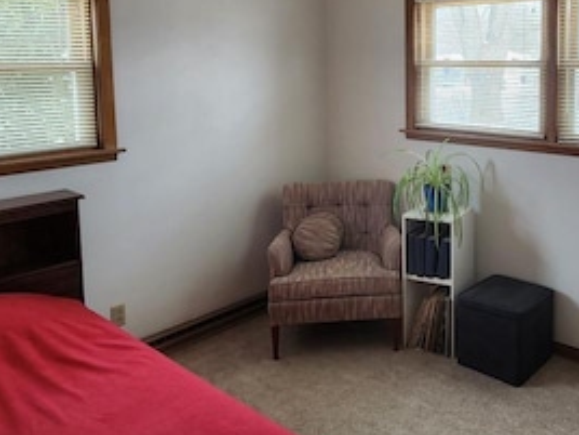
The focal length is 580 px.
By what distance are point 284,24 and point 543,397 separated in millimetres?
2774

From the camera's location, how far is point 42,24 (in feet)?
10.4

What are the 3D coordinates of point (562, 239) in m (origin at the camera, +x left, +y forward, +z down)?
(-1.50, 3.02, 0.13)

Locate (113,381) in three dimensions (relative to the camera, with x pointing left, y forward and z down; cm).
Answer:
(52, 226, 51)

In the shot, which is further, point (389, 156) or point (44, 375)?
point (389, 156)

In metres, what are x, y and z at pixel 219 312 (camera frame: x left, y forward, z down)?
(0.37, 4.04, 0.55)

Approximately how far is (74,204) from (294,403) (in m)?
1.42

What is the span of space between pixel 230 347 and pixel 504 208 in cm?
178

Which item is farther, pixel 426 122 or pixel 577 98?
pixel 426 122

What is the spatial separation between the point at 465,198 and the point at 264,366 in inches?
56.8

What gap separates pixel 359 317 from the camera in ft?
11.2

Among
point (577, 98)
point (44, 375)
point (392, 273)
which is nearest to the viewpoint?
point (44, 375)

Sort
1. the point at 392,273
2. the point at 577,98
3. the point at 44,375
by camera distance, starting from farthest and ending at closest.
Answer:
the point at 392,273
the point at 577,98
the point at 44,375

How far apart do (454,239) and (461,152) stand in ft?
1.89

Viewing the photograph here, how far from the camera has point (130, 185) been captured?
3549 millimetres

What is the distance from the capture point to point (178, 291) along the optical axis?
384 centimetres

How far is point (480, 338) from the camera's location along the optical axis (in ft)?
10.0

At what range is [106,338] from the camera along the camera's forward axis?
8.52ft

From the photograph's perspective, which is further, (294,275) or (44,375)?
(294,275)

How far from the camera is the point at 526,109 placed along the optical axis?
10.2 ft

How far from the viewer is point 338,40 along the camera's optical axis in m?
4.10

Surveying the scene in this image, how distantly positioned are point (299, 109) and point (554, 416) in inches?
99.6

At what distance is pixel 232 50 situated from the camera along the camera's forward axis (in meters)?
3.76
